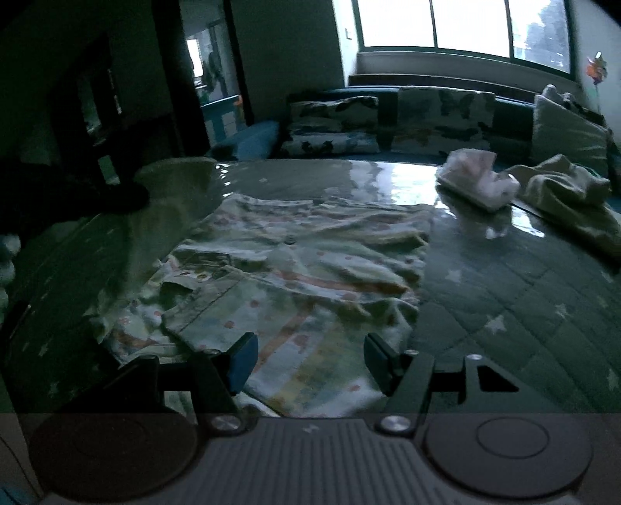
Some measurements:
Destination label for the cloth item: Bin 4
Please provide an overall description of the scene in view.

The view shows a dim room in which a pale, patterned cloth item lies on a dark quilted covering decorated with stars. A soft white package and a crumpled light-coloured cloth rest toward the right, with a dark sofa, cushions and a bright window behind them. A gripper with two blue-tipped fingers is visible in the foreground.

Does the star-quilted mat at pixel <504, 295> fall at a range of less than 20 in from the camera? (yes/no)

Yes

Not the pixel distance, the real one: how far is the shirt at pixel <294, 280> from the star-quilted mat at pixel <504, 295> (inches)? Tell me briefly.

Looks like 8.6 in.

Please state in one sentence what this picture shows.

The picture shows a gripper facing a pale patterned cloth item on a star-decorated quilted surface in a dimly lit room.

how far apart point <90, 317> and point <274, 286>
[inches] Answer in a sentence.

I'd say 10.4 in.

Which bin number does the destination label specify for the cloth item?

The destination label specifies bin number 4.

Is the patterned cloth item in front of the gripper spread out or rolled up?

The patterned cloth item is spread out.

